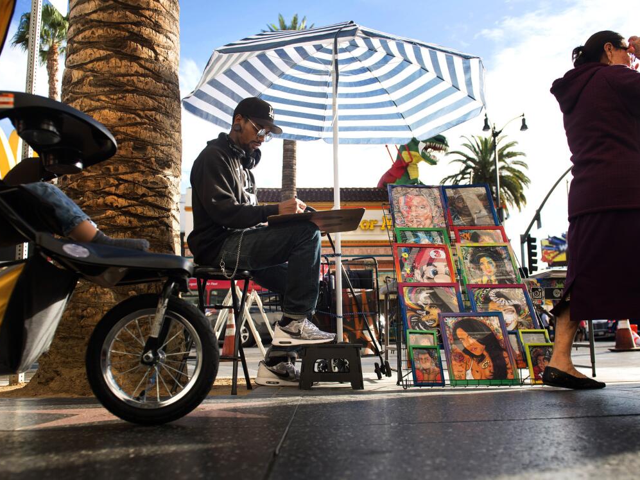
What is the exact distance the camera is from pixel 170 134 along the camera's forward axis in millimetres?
4444

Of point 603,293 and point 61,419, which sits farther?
point 603,293

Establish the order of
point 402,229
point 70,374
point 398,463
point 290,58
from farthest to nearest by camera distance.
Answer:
point 290,58 > point 402,229 > point 70,374 > point 398,463

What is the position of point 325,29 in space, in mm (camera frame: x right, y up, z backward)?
(52, 2152, -5681)

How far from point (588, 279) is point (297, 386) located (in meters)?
2.35

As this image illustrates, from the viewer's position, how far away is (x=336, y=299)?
5639 mm

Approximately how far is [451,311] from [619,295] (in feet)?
4.89

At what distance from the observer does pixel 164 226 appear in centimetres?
424

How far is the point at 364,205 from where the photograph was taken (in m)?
34.1

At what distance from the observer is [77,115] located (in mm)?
2202

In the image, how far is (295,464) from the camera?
5.14 feet

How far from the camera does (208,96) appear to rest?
6155mm

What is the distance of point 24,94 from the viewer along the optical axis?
6.71 ft

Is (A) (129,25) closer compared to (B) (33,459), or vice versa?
(B) (33,459)

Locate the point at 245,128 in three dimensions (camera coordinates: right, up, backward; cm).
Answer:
(-59, 88, -437)

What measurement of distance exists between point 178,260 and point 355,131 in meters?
5.09

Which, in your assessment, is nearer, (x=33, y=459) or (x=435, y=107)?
(x=33, y=459)

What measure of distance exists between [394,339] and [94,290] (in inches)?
141

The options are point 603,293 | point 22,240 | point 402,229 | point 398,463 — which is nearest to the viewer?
point 398,463

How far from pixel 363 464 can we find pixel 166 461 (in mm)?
574

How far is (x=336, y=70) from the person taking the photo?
240 inches

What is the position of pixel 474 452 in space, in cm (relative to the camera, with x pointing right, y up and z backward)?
(46, -63, -164)

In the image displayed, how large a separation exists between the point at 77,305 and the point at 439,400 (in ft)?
8.82
